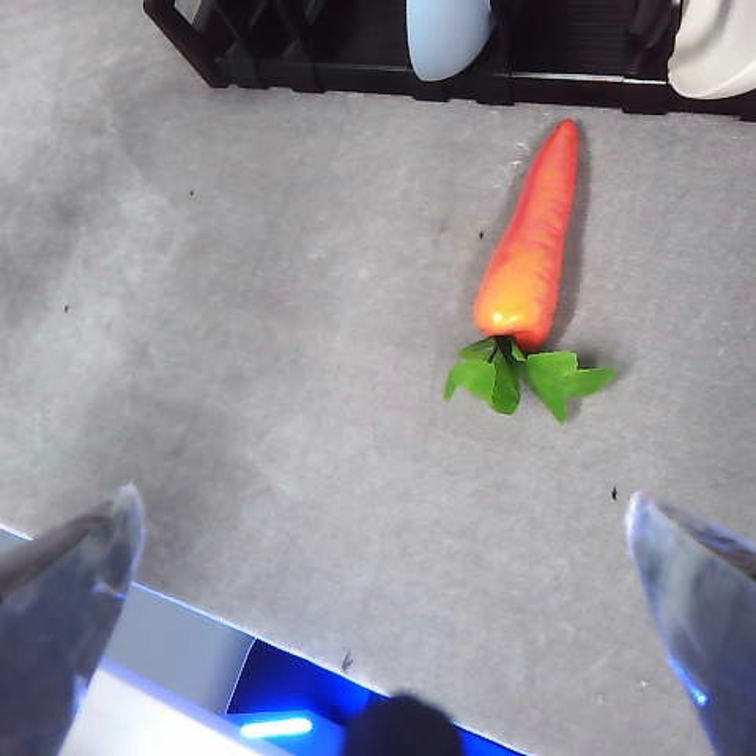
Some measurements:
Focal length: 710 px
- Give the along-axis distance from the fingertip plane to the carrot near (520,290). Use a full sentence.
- Depth-wise, along the approach, the carrot near (520,290) lies in front of the fingers by 23.6 cm.
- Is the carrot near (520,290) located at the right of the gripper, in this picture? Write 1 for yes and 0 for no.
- 1
